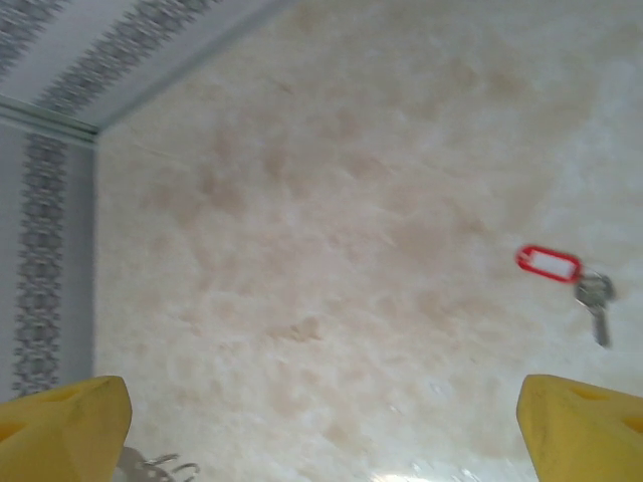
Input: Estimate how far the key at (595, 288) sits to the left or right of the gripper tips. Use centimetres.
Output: Right: 21.2 centimeters.
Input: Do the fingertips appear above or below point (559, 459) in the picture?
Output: Above.
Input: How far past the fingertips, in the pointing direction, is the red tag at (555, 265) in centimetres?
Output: 21.1 centimeters.
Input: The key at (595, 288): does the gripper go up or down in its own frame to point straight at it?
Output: Down.
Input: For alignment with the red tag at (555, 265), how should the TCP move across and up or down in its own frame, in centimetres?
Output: Right: 19.0 centimeters; down: 8.1 centimeters.
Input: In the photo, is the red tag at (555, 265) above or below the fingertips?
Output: Above.
